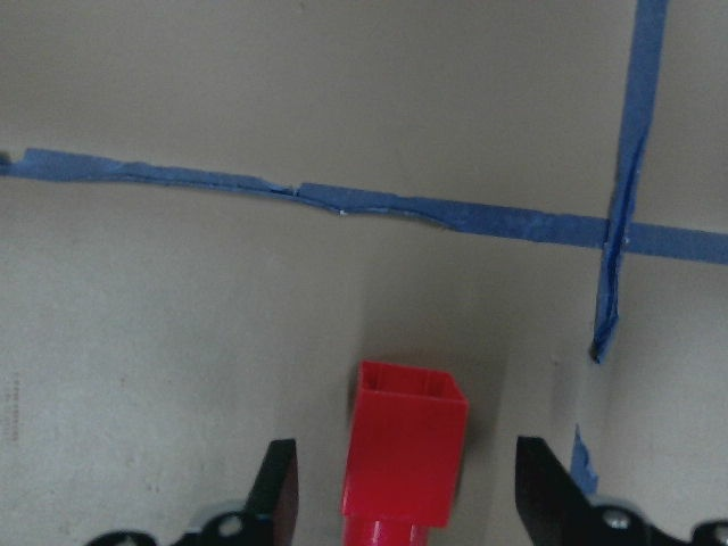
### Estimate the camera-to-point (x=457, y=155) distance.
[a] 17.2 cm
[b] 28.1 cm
a

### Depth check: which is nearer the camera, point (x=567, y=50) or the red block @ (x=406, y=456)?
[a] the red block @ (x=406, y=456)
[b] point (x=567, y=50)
a

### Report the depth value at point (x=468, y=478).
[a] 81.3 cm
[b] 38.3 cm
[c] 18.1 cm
c

